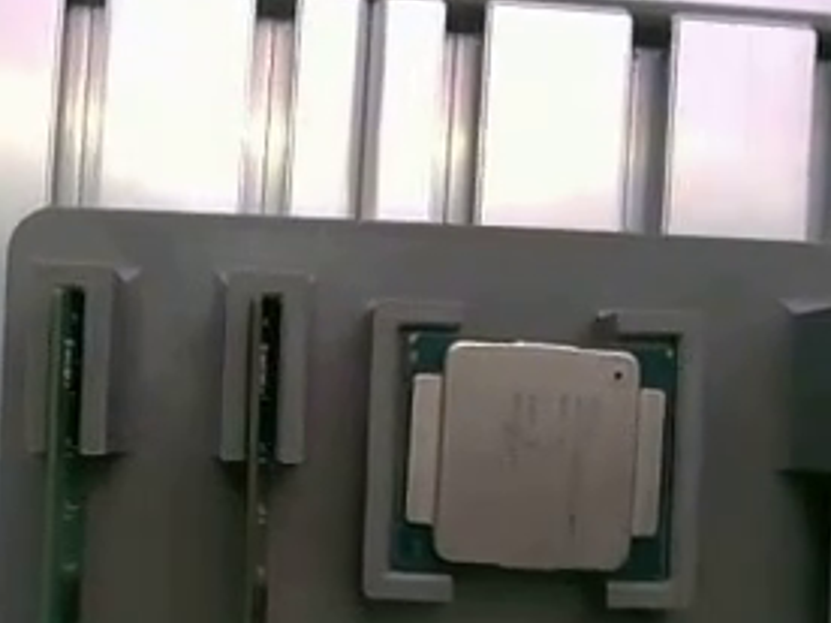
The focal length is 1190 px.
What would you say the width of the square silver processor is, in cm?
=> around 3.8 cm
The square silver processor — depth, in cm?
=> around 22.7 cm
